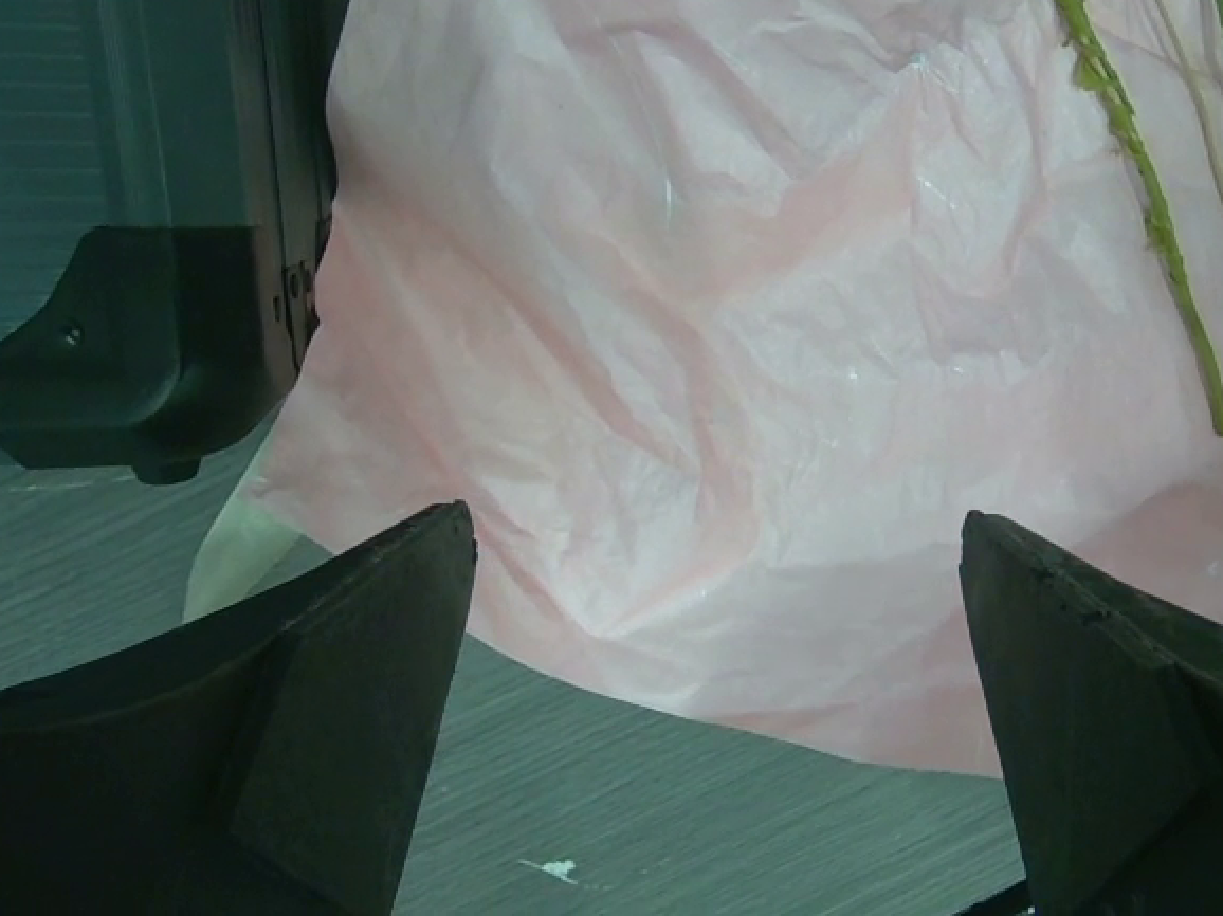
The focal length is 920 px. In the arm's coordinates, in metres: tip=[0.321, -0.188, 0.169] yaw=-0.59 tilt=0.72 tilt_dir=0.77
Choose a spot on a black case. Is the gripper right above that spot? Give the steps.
Black case: at (85, 43)
Going straight down, the gripper lands at: (633, 386)
Gap right in the image ≈ -0.107 m
Gap up in the image ≈ 0.080 m
Image right, in the arm's axes = (cos(yaw), sin(yaw)) = (cos(-0.59), sin(-0.59)) = (0.831, -0.556)
Image up, in the arm's axes = (-sin(yaw), cos(yaw)) = (0.556, 0.831)
Move = gap right × image right + gap up × image up = -0.107 × (0.831, -0.556) + 0.080 × (0.556, 0.831) = (-0.044, 0.126) m
New position = tip + move = (0.321, -0.188) + (-0.044, 0.126) = (0.277, -0.062) m
Distance to move = √((-0.044)² + 0.126²) = 0.133 m
Lined up (within 0.02 m)? 0.133 ≥ 0.02, so no
